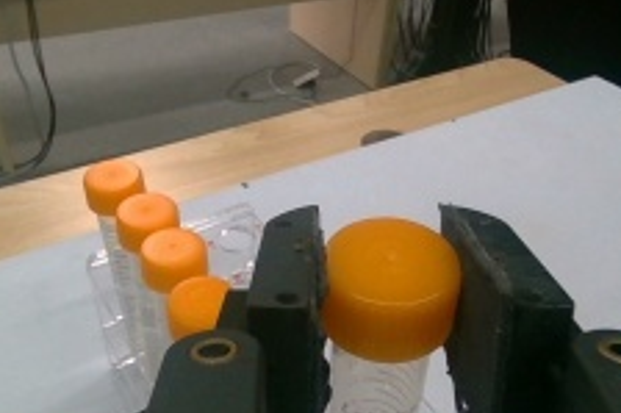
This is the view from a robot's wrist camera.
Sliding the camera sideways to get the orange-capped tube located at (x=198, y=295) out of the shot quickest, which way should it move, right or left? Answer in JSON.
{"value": "right"}

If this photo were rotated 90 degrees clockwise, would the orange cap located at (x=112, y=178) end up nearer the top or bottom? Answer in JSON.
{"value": "top"}

